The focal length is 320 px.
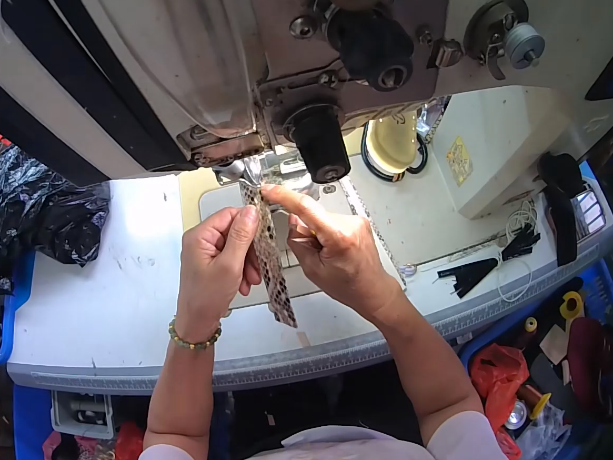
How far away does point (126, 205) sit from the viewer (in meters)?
0.497

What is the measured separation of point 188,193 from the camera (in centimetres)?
46.1

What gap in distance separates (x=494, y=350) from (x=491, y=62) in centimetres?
58.0

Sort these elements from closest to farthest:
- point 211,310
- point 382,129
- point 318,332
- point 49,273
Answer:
1. point 382,129
2. point 211,310
3. point 318,332
4. point 49,273

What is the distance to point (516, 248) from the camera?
0.409 m

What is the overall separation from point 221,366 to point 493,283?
0.384 m

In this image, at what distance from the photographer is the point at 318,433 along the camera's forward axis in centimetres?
41.6

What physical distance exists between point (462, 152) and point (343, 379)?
47.6cm

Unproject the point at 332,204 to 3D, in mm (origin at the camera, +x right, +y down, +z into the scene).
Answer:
(36, -34, 438)

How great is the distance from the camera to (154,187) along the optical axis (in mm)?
508

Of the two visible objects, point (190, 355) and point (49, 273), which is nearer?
point (190, 355)

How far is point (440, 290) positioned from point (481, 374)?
0.254 metres

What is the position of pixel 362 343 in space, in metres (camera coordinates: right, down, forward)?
(0.075, 0.143, 0.390)

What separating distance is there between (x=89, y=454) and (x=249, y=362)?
686 mm

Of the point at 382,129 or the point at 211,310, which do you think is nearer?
the point at 382,129

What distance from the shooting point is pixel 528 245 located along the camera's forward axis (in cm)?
41.0

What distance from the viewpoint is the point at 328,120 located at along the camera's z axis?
0.130 meters

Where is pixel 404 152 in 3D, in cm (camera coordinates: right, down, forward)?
(6.3, -4.6, 19.1)

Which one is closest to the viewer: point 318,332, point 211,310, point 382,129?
point 382,129

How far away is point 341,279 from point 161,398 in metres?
0.220

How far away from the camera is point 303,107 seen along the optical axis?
128 millimetres

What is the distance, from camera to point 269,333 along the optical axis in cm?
40.2

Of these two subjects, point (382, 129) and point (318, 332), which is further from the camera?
point (318, 332)
